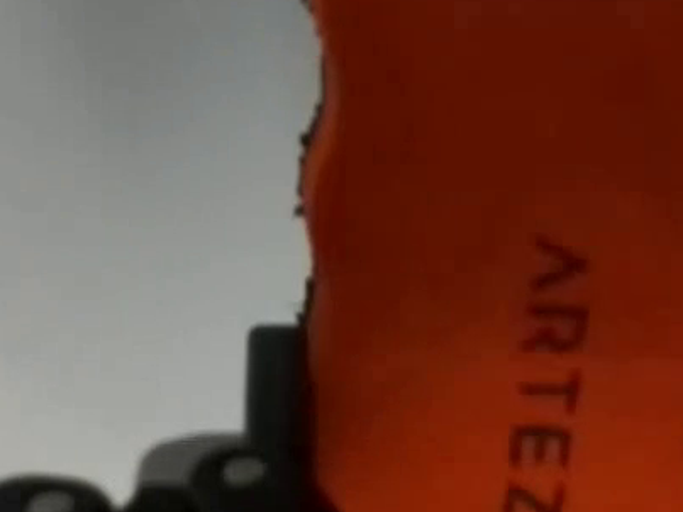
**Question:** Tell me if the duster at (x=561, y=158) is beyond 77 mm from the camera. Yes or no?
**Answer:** Yes.

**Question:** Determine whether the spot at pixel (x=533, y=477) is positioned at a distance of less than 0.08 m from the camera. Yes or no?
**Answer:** No.

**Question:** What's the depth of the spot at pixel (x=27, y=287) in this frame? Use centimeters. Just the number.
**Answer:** 20.7

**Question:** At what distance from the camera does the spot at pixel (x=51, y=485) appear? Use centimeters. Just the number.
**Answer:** 11.6

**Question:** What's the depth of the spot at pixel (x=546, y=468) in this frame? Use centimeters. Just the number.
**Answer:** 14.7

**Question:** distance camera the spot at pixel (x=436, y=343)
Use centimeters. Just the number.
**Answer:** 14.2

